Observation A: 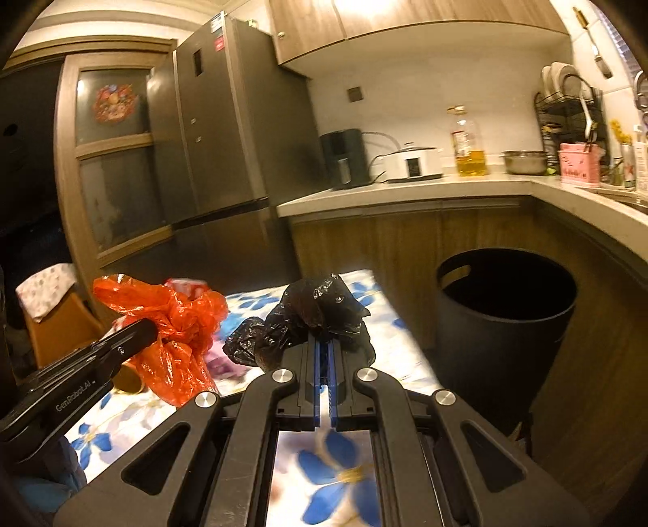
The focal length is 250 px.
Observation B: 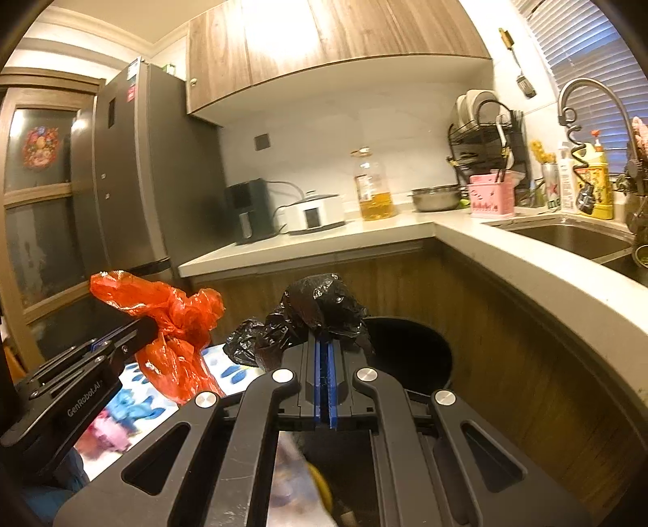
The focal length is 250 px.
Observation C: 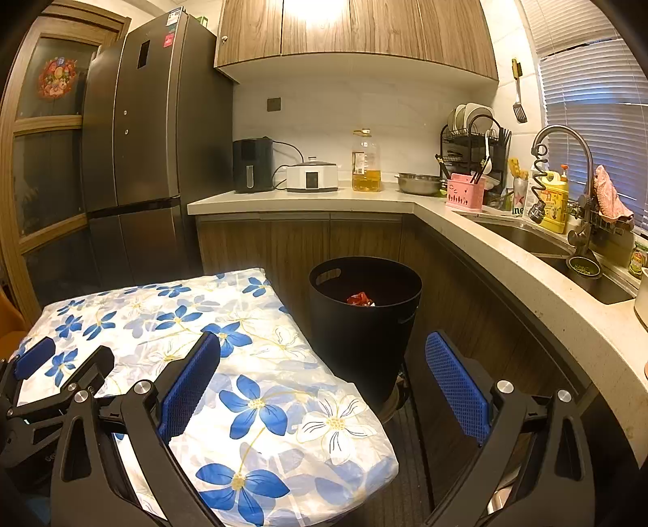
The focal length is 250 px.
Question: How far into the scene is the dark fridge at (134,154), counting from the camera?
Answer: 0.79 m

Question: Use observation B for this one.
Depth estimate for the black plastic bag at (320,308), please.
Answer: 0.11 m

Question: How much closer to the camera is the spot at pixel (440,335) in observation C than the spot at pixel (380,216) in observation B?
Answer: 0.99 m

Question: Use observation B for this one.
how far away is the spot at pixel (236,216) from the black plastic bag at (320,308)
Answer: 1.15 m

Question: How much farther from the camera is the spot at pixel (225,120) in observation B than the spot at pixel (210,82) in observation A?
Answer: 0.44 m

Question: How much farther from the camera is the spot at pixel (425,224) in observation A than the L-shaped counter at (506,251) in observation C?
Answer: 0.44 m

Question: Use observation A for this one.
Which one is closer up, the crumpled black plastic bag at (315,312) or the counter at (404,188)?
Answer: the crumpled black plastic bag

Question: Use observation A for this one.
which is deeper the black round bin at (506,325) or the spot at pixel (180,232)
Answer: the spot at pixel (180,232)

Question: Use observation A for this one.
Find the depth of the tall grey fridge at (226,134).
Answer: 0.85 m

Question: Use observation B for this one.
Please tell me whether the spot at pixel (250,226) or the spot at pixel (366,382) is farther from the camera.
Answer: the spot at pixel (250,226)

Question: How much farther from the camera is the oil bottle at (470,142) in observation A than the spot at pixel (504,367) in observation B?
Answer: 0.53 m

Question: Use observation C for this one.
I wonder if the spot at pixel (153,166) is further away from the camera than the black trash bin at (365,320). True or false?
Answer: true

